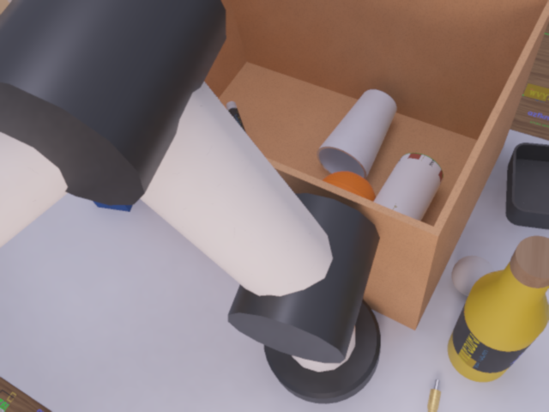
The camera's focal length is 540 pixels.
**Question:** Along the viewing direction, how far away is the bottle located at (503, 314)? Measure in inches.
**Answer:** 15.6in.

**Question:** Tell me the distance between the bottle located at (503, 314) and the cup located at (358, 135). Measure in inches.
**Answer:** 11.2in.

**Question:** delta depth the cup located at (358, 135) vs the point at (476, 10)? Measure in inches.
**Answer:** 4.1in.

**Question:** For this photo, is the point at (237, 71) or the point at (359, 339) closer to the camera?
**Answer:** The point at (359, 339).

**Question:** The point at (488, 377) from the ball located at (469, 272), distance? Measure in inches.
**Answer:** 4.0in.

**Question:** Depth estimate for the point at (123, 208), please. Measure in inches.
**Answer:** 27.0in.

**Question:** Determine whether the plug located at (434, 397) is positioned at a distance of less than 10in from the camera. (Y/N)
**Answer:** N.

